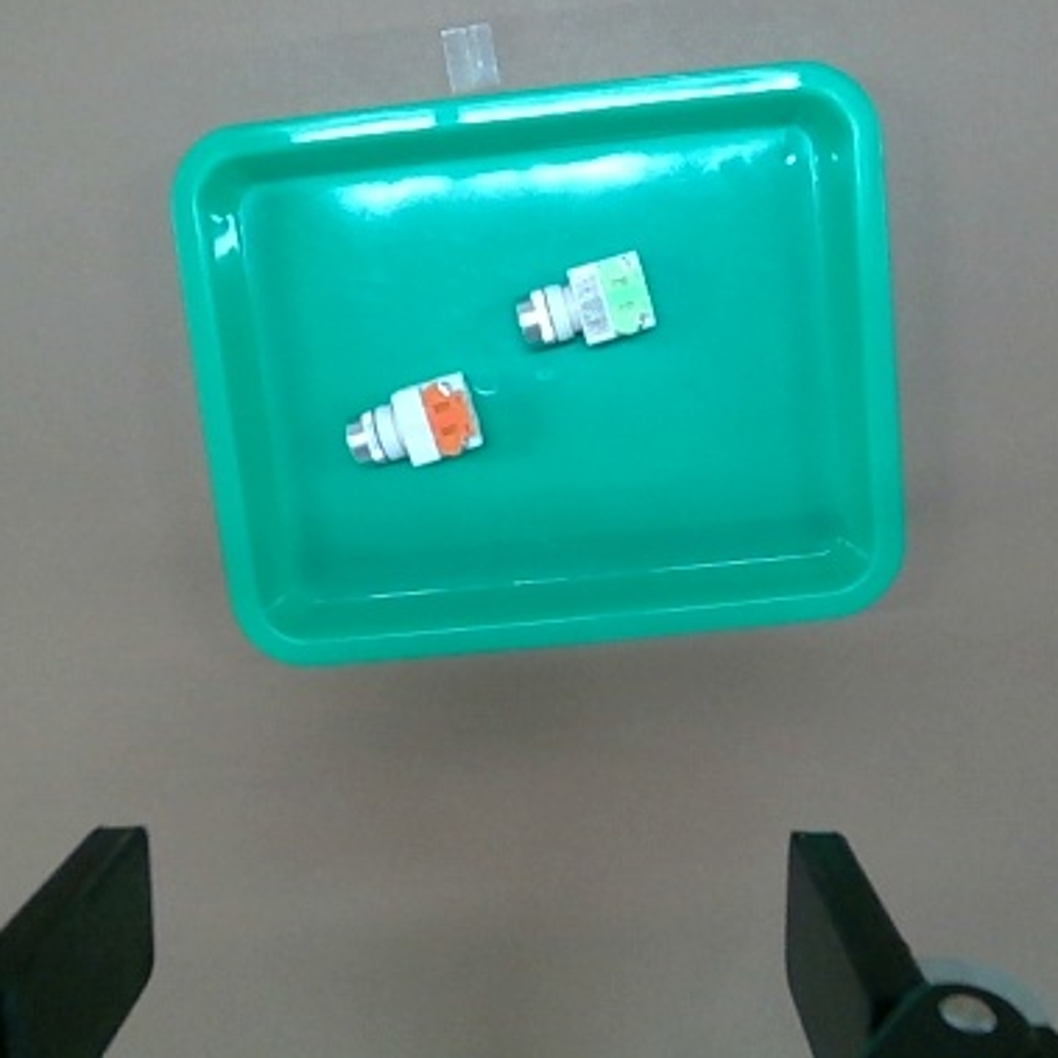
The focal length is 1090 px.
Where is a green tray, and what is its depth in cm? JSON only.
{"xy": [690, 475], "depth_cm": 54.8}
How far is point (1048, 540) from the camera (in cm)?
54.8
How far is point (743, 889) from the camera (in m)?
0.582
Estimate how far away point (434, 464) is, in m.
0.551
